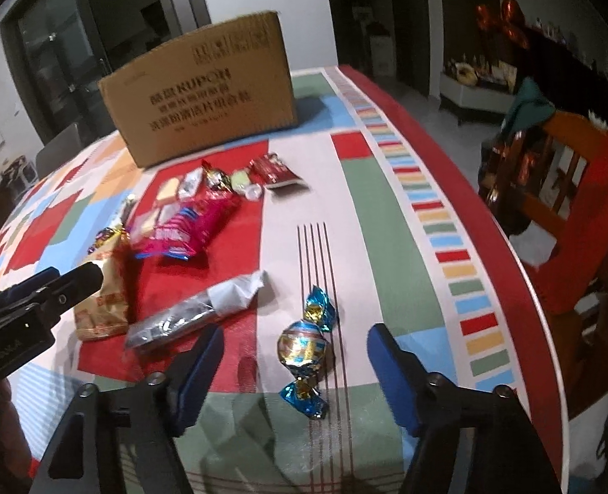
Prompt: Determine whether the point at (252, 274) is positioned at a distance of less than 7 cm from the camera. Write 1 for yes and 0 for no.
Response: 0

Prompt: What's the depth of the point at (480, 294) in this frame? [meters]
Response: I'd say 0.132 m.

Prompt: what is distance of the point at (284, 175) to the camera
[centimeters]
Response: Approximately 21.0 cm.

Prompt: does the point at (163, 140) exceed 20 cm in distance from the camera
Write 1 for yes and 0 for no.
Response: 1

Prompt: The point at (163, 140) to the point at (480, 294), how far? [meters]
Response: That's roughly 0.370 m.

